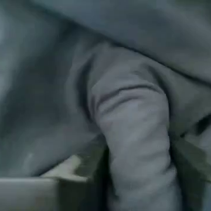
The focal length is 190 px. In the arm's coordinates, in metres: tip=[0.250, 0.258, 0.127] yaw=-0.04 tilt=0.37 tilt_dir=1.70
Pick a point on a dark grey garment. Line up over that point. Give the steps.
Dark grey garment: at (133, 159)
Going straight down, the gripper lands at: (137, 140)
Offset right in the image ≈ -0.003 m
Offset up in the image ≈ -0.002 m
Image right, in the arm's axes = (cos(yaw), sin(yaw)) = (cos(-0.04), sin(-0.04)) = (0.999, -0.040)
Image up, in the arm's axes = (-sin(yaw), cos(yaw)) = (0.040, 0.999)
Move = offset right * image right + offset up * image up = -0.003 * (0.999, -0.040) + (-0.002) * (0.040, 0.999) = (-0.003, -0.002) m
Target = tip + move = (0.250, 0.258) + (-0.003, -0.002) = (0.247, 0.256) m
Length of the move = sqrt((-0.003)^2 + (-0.002)^2) = 0.004 m
Lined up before the move (within 0.02 m)? 0.004 < 0.02, so yes
